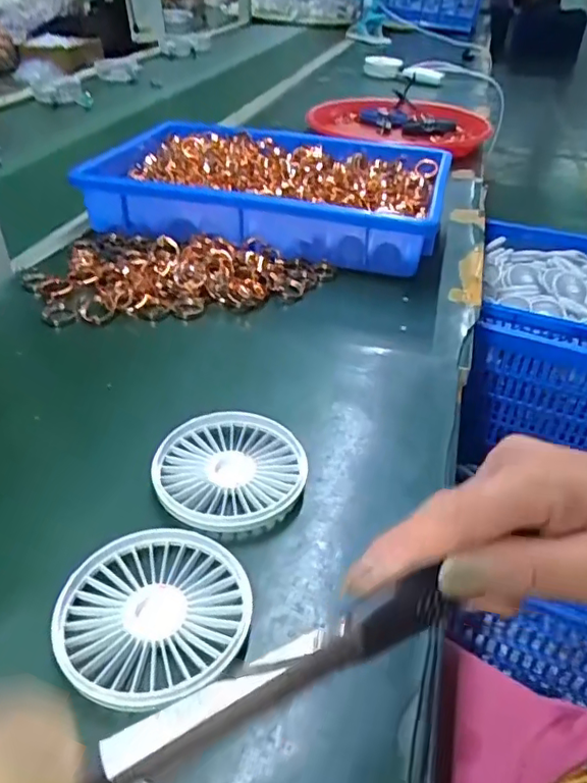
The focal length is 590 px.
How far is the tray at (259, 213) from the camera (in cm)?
64.1
